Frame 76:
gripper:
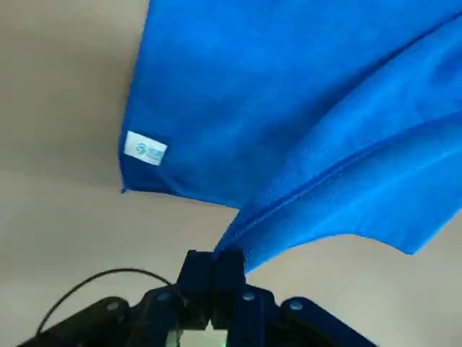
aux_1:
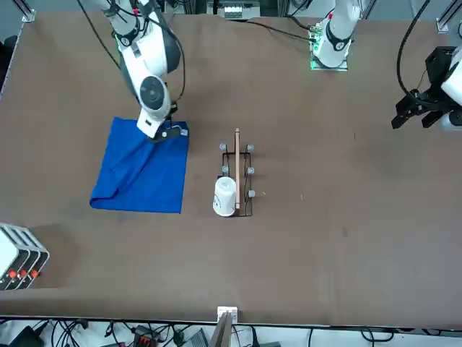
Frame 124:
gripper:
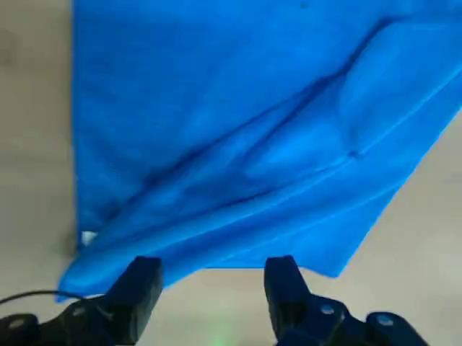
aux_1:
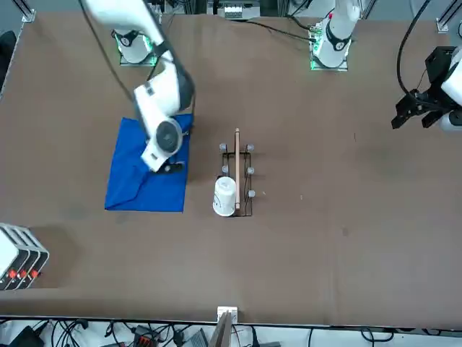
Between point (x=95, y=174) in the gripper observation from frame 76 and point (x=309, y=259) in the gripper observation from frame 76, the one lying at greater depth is point (x=309, y=259) in the gripper observation from frame 76.
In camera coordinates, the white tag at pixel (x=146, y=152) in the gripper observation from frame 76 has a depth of 25 centimetres.
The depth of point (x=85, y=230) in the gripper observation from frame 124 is 28 centimetres.
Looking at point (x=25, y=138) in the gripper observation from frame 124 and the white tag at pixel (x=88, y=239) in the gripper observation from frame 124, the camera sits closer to point (x=25, y=138) in the gripper observation from frame 124.
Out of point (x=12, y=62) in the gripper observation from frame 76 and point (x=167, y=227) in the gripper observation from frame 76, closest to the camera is point (x=12, y=62) in the gripper observation from frame 76.
